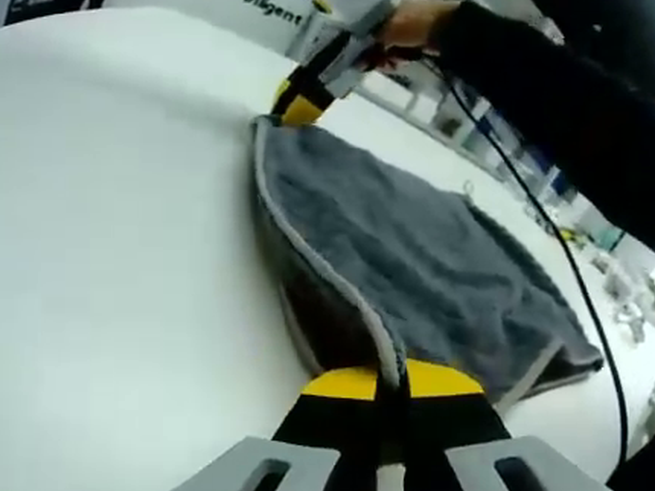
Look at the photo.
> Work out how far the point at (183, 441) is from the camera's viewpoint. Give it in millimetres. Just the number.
75
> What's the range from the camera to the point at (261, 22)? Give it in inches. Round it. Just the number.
83
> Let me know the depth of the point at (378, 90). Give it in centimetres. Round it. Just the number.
237
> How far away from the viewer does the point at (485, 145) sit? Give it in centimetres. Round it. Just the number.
284
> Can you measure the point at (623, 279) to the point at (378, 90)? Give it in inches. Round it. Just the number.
87
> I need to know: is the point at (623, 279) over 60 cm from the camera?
Yes
